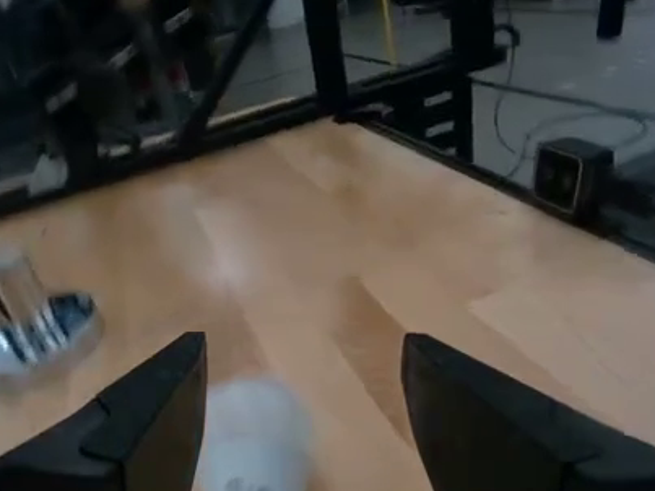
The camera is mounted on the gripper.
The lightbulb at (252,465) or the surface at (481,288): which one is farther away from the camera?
surface at (481,288)

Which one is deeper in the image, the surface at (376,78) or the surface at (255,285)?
surface at (376,78)

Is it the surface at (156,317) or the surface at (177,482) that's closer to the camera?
surface at (177,482)

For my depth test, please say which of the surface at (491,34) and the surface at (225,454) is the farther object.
surface at (491,34)

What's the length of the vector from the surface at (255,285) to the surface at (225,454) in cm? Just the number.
22.2

